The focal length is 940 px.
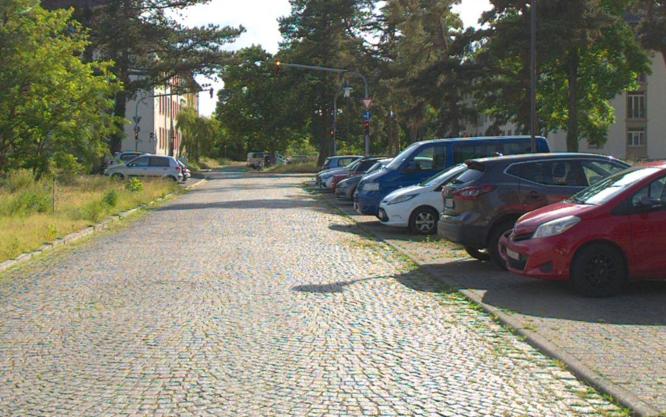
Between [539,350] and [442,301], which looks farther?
[442,301]

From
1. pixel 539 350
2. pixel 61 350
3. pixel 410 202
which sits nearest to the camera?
pixel 61 350

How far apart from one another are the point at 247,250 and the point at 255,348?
24.5ft

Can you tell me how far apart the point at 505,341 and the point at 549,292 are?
9.69 feet

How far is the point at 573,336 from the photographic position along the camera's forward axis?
8.49 m

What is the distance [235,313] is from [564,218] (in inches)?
160

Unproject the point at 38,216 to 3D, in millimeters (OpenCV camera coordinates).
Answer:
(-6474, 191, 20507)

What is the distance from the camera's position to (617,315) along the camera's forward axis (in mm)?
9608

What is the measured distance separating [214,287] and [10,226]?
31.6ft

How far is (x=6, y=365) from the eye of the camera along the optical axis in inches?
280

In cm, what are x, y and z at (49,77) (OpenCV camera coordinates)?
(-1254, -552, 4104)

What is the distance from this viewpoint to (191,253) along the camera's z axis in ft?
48.9

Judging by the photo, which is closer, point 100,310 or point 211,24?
point 100,310

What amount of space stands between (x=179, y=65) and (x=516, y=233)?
170 ft

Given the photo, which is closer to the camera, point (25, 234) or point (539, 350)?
point (539, 350)

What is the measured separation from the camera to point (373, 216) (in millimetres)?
24990

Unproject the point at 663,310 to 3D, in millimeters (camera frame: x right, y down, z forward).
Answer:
(3373, 988, 9908)

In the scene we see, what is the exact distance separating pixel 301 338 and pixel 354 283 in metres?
3.46

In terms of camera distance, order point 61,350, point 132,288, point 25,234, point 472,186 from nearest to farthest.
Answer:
point 61,350 → point 132,288 → point 472,186 → point 25,234

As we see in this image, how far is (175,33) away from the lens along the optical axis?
2681 inches

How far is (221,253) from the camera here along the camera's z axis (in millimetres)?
14813

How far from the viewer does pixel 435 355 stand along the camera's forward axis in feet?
24.9

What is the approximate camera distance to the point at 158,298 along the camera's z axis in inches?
411
